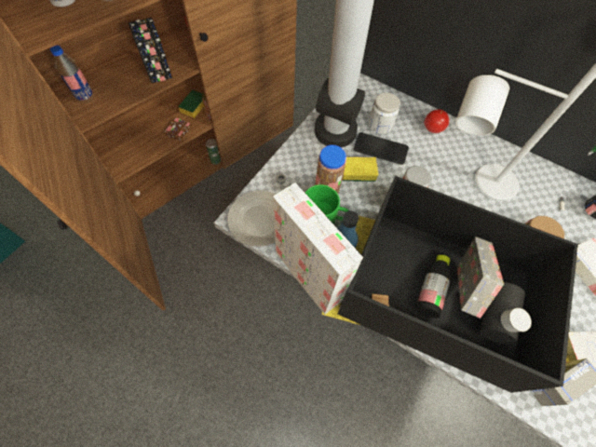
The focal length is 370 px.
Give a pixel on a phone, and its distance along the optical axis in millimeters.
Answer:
[381, 148], 1087 millimeters

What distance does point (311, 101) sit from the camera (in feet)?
6.77

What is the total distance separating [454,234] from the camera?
92.0 cm

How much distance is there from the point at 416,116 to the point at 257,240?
2.105 ft

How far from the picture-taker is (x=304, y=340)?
1467 mm

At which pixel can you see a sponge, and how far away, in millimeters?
(360, 169), 1020 millimeters

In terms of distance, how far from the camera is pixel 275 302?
60.41 inches

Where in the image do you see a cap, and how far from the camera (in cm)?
(516, 320), 73.1 cm

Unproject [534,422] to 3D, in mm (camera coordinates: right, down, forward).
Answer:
(488, 411, 773)

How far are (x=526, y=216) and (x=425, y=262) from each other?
0.33 metres

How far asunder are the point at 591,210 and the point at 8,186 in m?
2.27

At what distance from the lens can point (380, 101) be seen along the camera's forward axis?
104.9cm

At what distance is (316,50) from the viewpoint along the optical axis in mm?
2263

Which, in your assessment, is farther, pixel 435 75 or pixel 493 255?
pixel 435 75

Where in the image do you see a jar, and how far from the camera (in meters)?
(331,167), 0.880 meters

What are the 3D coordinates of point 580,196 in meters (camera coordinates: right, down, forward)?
(0.786, -0.074, 1.040)

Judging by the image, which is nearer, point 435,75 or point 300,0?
point 435,75

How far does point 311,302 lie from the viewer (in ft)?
5.05

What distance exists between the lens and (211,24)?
1217mm

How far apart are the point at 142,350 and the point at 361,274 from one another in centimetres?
98.1
